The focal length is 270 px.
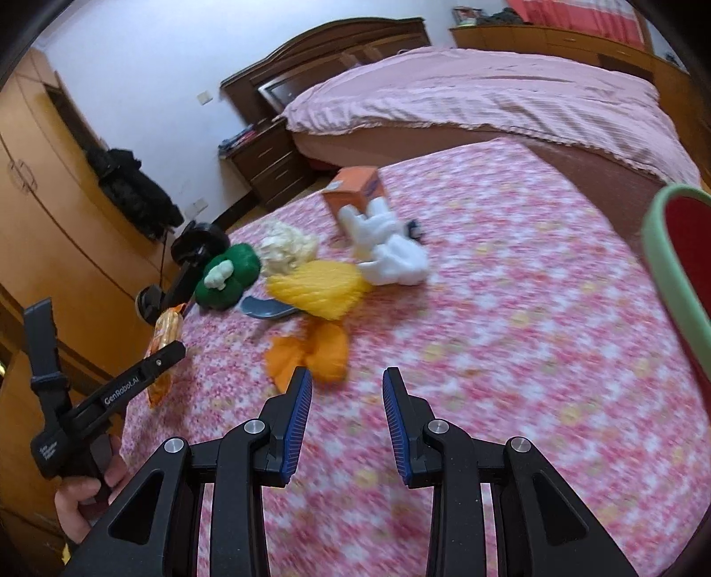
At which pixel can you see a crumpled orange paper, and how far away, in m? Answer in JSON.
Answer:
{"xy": [320, 350], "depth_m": 0.177}

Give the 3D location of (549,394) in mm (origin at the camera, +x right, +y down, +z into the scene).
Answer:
(111, 51, 117)

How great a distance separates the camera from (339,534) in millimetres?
115

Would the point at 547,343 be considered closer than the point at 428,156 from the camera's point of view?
Yes

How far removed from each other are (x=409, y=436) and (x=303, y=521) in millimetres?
116

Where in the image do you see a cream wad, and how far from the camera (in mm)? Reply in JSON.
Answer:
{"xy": [286, 247], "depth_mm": 210}

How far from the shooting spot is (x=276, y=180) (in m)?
1.597

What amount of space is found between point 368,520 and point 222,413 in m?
0.147

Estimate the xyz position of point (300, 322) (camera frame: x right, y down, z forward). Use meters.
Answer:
(-0.041, 0.015, 0.225)

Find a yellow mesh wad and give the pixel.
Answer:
[320, 289]

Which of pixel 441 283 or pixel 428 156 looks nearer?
pixel 441 283

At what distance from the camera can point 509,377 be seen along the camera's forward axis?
134 millimetres

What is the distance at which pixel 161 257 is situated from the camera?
1.190 metres

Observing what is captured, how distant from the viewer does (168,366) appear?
0.197 metres

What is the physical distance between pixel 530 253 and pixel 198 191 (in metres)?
2.048

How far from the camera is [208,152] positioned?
4.990 ft

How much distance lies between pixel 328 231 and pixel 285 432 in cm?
24.3

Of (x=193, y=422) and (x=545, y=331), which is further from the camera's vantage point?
(x=193, y=422)

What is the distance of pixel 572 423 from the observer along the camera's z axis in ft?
0.331

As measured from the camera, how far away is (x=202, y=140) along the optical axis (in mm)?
1449
